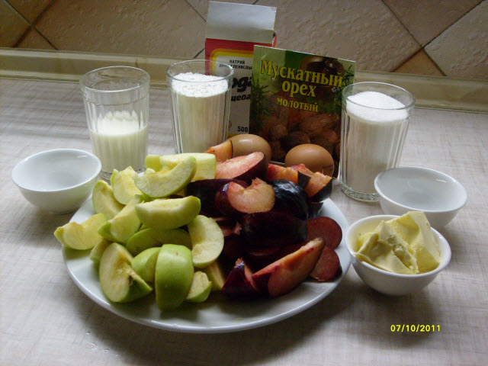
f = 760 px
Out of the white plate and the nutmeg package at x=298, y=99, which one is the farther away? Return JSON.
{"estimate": "nutmeg package"}

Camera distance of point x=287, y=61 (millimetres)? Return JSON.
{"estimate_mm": 849}

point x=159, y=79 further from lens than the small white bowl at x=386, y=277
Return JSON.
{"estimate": true}

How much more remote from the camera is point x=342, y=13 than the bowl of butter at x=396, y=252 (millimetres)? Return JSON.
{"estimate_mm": 397}

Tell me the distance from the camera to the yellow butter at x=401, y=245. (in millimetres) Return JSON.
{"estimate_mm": 659}

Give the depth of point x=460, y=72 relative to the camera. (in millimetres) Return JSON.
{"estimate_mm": 1085}

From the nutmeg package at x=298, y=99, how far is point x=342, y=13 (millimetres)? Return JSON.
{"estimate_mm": 252}

